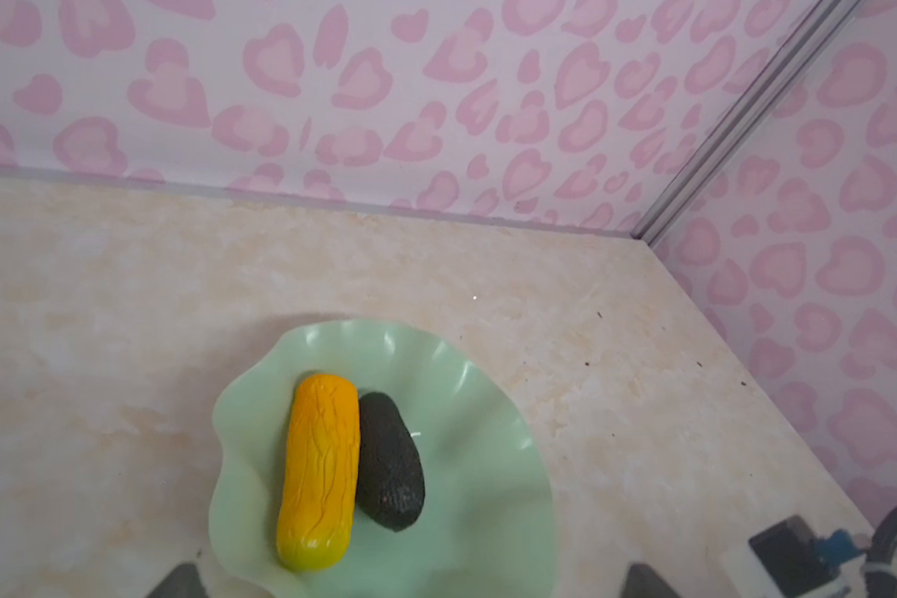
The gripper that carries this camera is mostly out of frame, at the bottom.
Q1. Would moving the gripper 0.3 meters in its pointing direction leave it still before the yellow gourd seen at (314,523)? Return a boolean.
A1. false

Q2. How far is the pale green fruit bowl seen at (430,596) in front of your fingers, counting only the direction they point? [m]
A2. Around 0.158 meters forward.

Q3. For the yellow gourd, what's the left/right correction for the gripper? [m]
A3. That's 0.054 meters left.

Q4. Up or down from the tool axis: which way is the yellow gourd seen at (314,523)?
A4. You'd move down.

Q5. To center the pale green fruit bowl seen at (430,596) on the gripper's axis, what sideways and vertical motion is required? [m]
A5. Shift 0.014 meters right and 0.226 meters down.

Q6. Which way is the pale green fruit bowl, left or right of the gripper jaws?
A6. right

